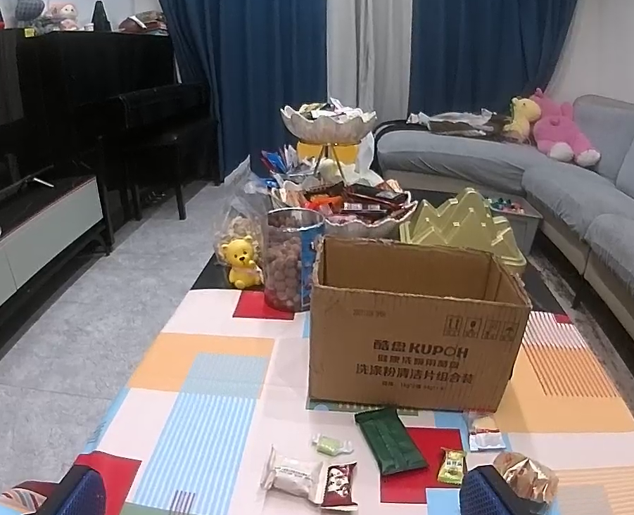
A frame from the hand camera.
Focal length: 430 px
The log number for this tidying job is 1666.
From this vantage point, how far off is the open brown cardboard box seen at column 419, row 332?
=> 0.440 m
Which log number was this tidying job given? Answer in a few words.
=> Log number 1666
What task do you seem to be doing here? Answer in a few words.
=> Probably packing small packets away
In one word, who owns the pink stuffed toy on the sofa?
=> Unknown
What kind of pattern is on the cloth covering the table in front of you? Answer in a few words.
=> Colourful patchwork with stripes
